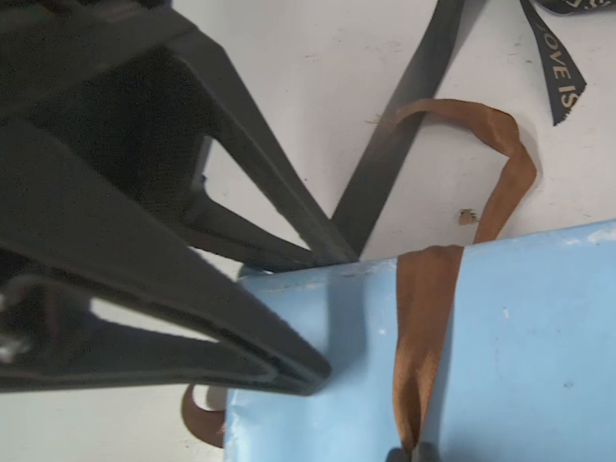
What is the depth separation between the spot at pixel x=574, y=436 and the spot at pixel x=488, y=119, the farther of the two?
The spot at pixel x=488, y=119 sits 4.9 inches further back.
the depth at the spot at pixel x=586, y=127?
Estimated at 7.8 inches.
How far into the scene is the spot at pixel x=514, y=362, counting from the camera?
3.8 inches.
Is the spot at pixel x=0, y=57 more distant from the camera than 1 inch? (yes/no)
yes
